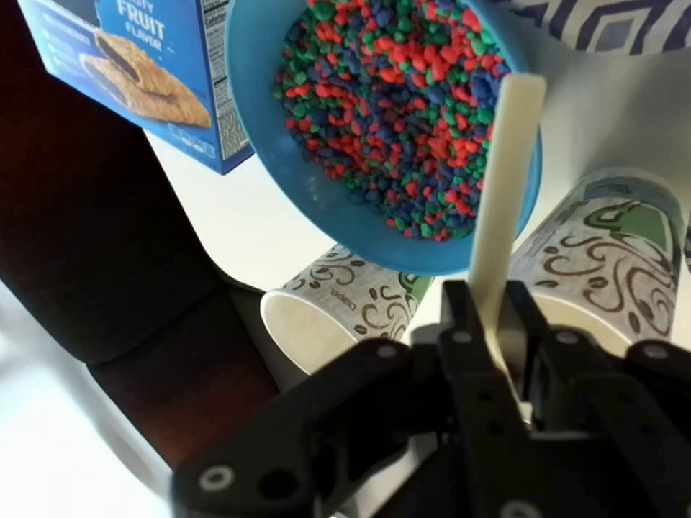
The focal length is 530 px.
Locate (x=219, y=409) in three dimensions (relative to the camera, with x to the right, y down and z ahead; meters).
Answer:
(-0.300, 0.361, 1.289)

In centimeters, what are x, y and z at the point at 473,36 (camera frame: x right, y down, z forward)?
(5.3, -9.3, 21.8)

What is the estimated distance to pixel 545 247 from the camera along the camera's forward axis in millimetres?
210

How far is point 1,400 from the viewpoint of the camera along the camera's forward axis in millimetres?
1177

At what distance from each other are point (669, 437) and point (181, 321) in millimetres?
1152

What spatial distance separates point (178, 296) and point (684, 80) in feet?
3.46

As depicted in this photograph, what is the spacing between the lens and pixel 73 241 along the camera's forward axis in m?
0.97

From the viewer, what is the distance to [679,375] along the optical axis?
107 mm

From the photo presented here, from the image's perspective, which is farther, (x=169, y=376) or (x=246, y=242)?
(x=169, y=376)

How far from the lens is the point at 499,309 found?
6.34 inches

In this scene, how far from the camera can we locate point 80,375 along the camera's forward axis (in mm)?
1226

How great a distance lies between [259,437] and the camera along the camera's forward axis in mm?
93

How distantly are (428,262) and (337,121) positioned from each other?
96mm

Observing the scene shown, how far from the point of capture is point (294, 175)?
12.70 inches

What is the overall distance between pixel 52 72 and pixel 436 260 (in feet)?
1.18

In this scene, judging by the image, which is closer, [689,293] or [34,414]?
[689,293]

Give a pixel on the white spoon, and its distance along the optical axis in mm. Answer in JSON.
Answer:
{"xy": [507, 179], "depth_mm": 143}

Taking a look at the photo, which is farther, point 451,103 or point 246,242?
point 246,242
